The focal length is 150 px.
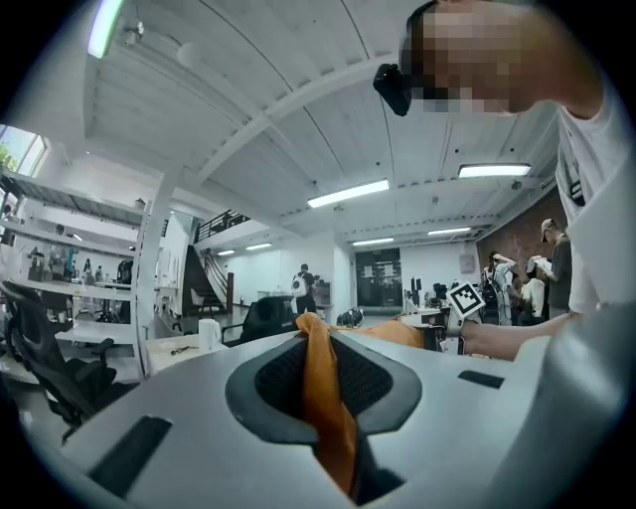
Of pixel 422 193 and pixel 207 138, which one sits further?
pixel 422 193

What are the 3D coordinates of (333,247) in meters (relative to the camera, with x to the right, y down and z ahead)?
(0.461, -0.259, 4.317)

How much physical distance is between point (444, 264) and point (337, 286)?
395.4 cm

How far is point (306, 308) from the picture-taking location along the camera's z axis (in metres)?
3.341

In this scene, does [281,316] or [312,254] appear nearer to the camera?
[281,316]

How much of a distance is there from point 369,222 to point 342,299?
244.7 cm

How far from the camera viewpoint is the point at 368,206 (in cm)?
318.2

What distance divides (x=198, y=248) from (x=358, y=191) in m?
7.123

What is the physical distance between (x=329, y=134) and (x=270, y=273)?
452.4 cm

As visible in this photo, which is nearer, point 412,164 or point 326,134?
point 326,134

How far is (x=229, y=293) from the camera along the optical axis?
13.587 feet

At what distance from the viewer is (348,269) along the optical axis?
5130mm

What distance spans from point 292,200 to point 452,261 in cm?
560.7

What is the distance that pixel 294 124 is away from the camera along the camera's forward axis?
4.453 feet

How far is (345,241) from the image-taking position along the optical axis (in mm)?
5033

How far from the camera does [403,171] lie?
200.7 cm

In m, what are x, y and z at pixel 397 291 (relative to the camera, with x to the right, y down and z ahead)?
(2.882, 1.286, 4.922)

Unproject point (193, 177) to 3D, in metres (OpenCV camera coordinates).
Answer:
(-1.998, -1.267, 1.840)

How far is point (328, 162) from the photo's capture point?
1.951 meters

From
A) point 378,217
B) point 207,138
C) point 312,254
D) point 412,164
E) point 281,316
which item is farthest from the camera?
point 312,254

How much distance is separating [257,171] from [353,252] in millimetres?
4472

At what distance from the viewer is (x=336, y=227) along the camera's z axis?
4.350 metres

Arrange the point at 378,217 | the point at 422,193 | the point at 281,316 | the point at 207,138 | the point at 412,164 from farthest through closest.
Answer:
the point at 378,217 → the point at 422,193 → the point at 412,164 → the point at 207,138 → the point at 281,316
